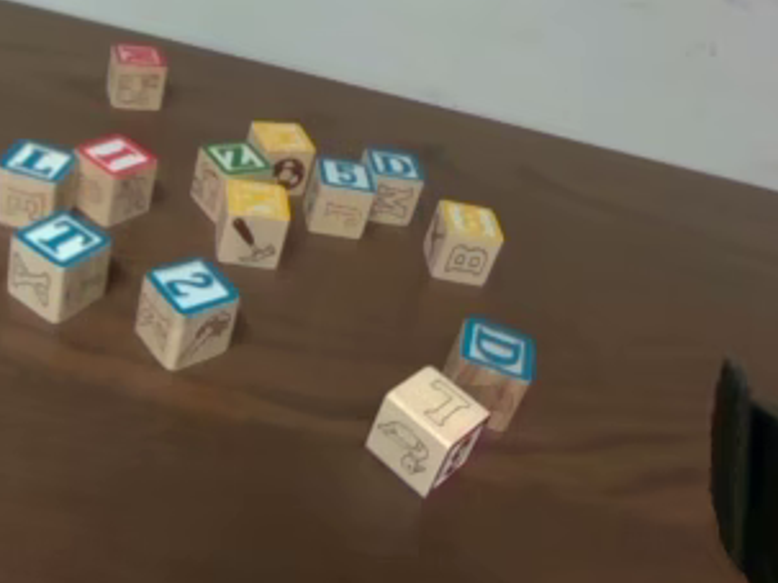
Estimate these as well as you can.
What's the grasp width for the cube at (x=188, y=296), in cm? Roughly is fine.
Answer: 4
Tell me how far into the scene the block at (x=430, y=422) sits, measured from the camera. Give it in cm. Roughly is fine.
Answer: 31
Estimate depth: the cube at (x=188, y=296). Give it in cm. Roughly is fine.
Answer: 33
